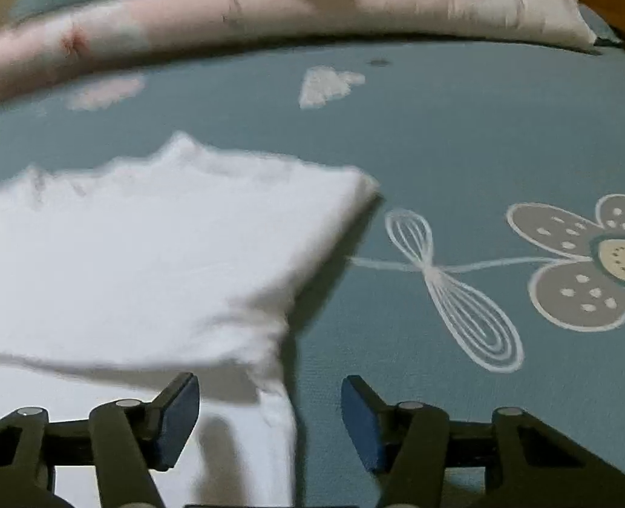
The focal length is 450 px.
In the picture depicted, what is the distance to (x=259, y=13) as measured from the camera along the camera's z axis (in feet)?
2.082

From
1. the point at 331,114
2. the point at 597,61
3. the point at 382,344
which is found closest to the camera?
the point at 382,344

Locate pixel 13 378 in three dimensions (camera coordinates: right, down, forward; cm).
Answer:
(-15.1, 6.2, 18.5)

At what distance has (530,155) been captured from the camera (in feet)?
1.030

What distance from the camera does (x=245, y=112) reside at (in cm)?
43.9

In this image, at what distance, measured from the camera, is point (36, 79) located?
2.566ft

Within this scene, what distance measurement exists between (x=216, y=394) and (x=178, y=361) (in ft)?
0.076

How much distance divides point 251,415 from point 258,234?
11.6 centimetres

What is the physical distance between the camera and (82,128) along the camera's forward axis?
50.5 centimetres

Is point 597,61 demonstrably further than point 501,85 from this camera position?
Yes

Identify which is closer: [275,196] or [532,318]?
[532,318]

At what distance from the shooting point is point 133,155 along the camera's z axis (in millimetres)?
394

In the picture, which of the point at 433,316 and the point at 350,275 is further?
the point at 350,275

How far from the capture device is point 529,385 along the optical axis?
0.530 ft

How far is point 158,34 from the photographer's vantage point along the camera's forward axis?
2.220ft

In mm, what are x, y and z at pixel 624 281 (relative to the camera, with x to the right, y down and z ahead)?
(167, 12, 198)

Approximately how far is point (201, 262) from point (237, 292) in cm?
3.7

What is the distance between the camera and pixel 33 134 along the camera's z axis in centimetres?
54.1

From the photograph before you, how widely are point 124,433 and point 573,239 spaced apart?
248 mm

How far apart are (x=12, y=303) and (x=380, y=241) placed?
223 mm

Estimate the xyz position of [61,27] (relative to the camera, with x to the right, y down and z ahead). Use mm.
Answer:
(-472, -451, 695)

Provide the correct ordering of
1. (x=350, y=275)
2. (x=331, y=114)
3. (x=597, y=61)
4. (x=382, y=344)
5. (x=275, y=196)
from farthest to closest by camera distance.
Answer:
(x=597, y=61), (x=331, y=114), (x=275, y=196), (x=350, y=275), (x=382, y=344)

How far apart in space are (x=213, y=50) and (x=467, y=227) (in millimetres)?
638
